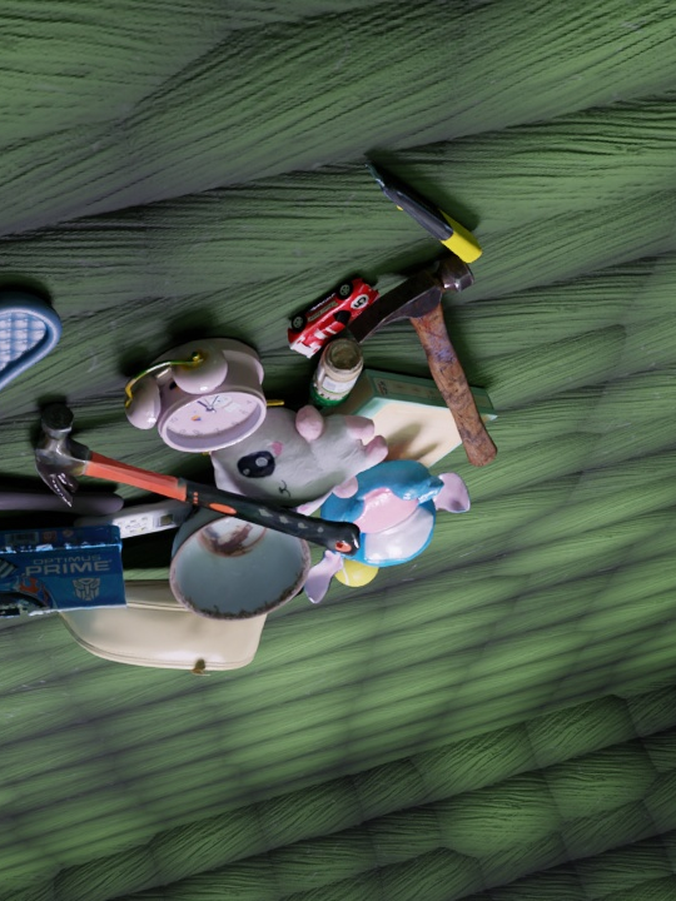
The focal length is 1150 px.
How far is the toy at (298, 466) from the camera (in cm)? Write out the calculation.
Opposite edges: (210, 457), (388, 450)
Actual size across the line of sight ≈ 18.1 cm
Size in the image = √((388 - 210)² + (457 - 450)²) = 178 px
Distance = focal length · actual size / size in the image = 1150 · 18.1 / 178 = 116.9 cm
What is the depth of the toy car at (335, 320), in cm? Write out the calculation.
Opposite edges: (289, 347), (364, 279)
Actual size across the line of sight ≈ 9.3 cm
Size in the image = √((364 - 289)² + (347 - 279)²) = 101 px
Distance = focal length · actual size / size in the image = 1150 · 9.3 / 101 = 105.9 cm
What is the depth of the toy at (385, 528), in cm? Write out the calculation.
Opposite edges: (307, 573), (470, 499)
Actual size across the line of sight ≈ 20.2 cm
Size in the image = √((470 - 307)² + (573 - 499)²) = 179 px
Distance = focal length · actual size / size in the image = 1150 · 20.2 / 179 = 129.8 cm
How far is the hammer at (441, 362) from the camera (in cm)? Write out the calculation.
Opposite edges: (357, 315), (495, 456)
Actual size across the line of sight ≈ 20.0 cm
Size in the image = √((495 - 357)² + (456 - 315)²) = 197 px
Distance = focal length · actual size / size in the image = 1150 · 20.0 / 197 = 116.8 cm
